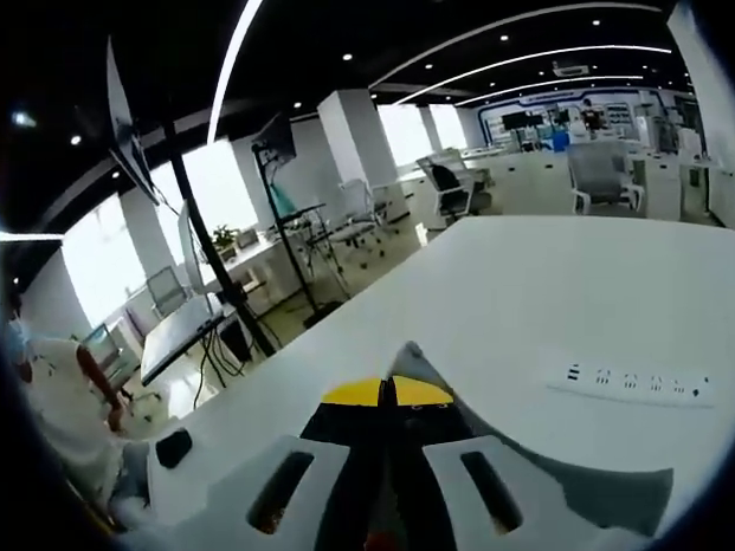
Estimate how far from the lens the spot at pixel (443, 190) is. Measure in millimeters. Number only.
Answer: 2090
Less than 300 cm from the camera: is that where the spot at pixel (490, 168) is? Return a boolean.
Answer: True
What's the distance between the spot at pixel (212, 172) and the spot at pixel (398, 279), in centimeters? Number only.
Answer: 455.4
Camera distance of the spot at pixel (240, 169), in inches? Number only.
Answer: 155.0
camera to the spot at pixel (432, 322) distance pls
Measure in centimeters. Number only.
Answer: 41.7
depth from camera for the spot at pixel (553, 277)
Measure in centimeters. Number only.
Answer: 38.1
